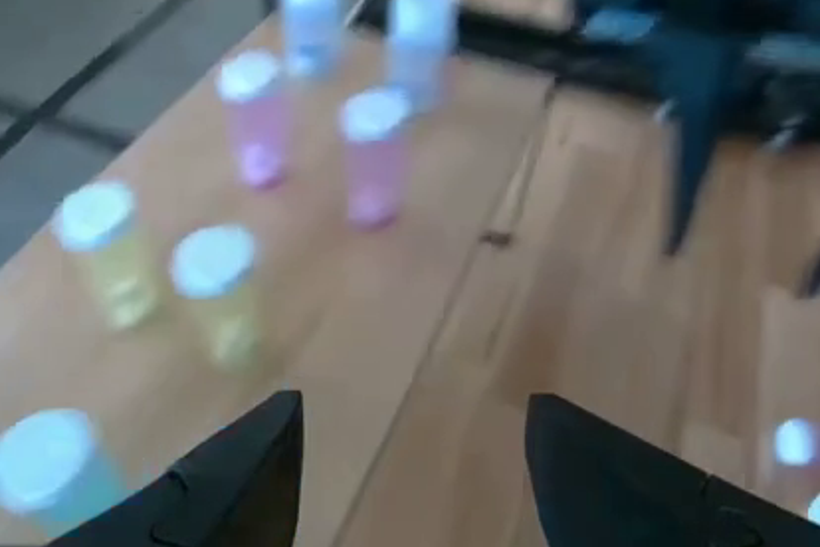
1. Relative to the hand, does the white cap @ (x=212, y=258) fall on the left or right?
left
2. What's the offset between my fingertips and the pink bottle @ (x=371, y=119), per axis of my own frame? Round it. Say it as you would aloud.
one centimetre left, four centimetres up, nineteen centimetres forward
3. How far away along the pointing direction is the white cap @ (x=212, y=258) from the gripper fingertips? Round it. Say it as you would aloud.
eleven centimetres
